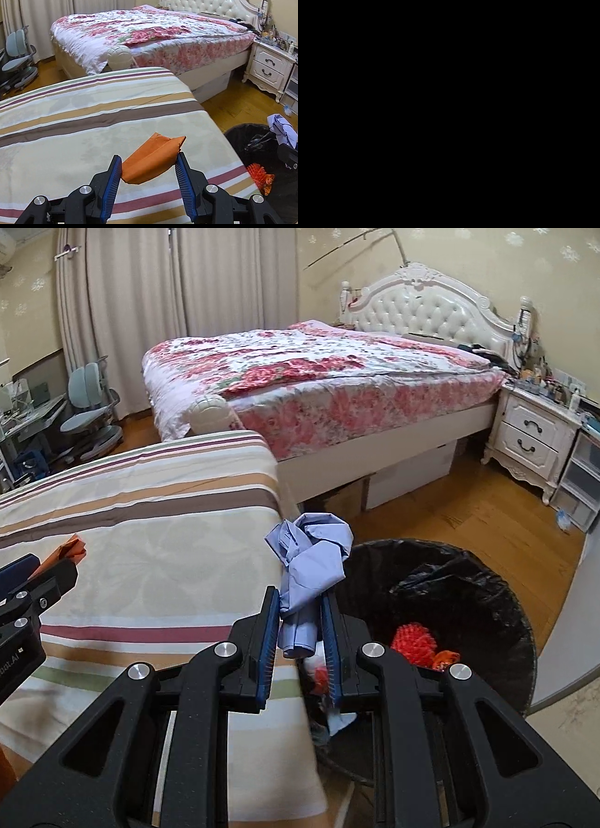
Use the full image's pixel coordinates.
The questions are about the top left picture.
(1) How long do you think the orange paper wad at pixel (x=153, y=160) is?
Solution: about 5.2cm
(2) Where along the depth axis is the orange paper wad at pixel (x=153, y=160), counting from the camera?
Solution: about 11.3cm
